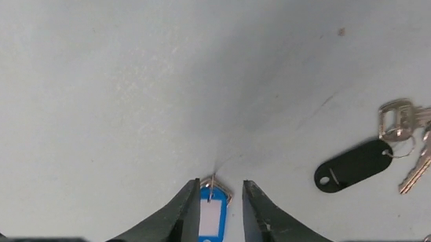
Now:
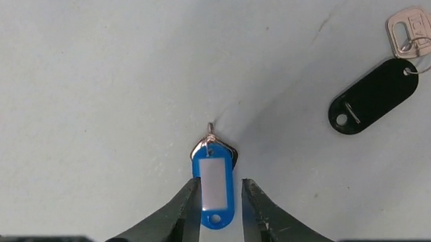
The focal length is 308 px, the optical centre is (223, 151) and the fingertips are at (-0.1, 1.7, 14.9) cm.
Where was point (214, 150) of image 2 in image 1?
[213, 193]
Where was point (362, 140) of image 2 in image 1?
[337, 197]
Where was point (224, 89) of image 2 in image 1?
[228, 142]
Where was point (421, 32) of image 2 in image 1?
[405, 121]
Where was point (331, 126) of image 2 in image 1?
[315, 184]
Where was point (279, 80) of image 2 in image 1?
[278, 141]
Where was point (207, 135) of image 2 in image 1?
[208, 180]
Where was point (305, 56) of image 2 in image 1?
[305, 125]
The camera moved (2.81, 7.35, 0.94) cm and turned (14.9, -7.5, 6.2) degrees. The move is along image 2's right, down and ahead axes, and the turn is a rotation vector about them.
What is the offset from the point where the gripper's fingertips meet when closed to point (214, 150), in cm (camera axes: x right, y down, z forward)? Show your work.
In image 1: (213, 193)
Lens distortion: small
Corrected for the turn = (213, 193) rotated by (-14.9, 7.5, -6.2) degrees = (264, 279)
Shift in y = 279 - 150 = 129 px
Pixels from centre = 279 - 151 = 128 px
Depth = (focal length × move down - pixels from centre × move ahead) / shift = (308 × 7.35 - 128 × 0.94) / 129 = (2263.8 - 120.32) / 129 = 2143.48 / 129 = 16.6 cm
Right of the camera = (x - centre x) × depth / focal length = (214 - 223) × 16.6 / 308 = -0.5 cm
Down from the camera = (y - centre y) × depth / focal length = (150 - 151) × 16.6 / 308 = -0.1 cm
From the fingertips = (right, down, depth) - fingertips = (-0.5, -0.1, 16.6) - (-0.1, 1.7, 14.9) = (-0.4, -1.8, 1.7) cm
If I closed now, would that point be between the fingertips? no
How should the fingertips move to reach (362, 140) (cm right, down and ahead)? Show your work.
In image 1: (337, 197)
Lens distortion: small
Corrected for the turn = (337, 197) rotated by (-14.9, 7.5, -6.2) degrees = (406, 273)
Shift in y = 273 - 140 = 133 px
Pixels from centre = 273 - 151 = 122 px
Depth = (focal length × move down - pixels from centre × move ahead) / shift = (308 × 7.35 - 122 × 0.94) / 133 = (2263.8 - 114.68) / 133 = 2149.12 / 133 = 16.2 cm
Right of the camera = (x - centre x) × depth / focal length = (362 - 223) × 16.2 / 308 = 7.3 cm
Down from the camera = (y - centre y) × depth / focal length = (140 - 151) × 16.2 / 308 = -0.6 cm
From the fingertips = (right, down, depth) - fingertips = (7.3, -0.6, 16.2) - (-0.1, 1.7, 14.9) = (7.4, -2.3, 1.3) cm
If I closed now, would that point be between the fingertips? no
